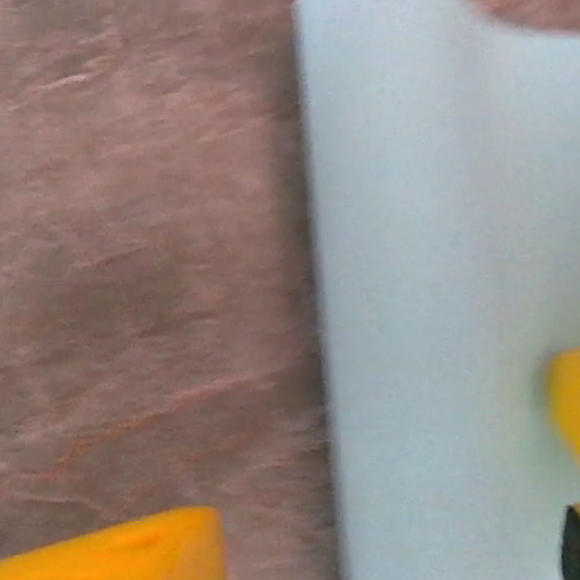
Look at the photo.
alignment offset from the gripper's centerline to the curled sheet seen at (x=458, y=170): 1.5 centimeters to the right; 3.1 centimeters up
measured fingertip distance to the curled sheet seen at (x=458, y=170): 8.8 centimeters
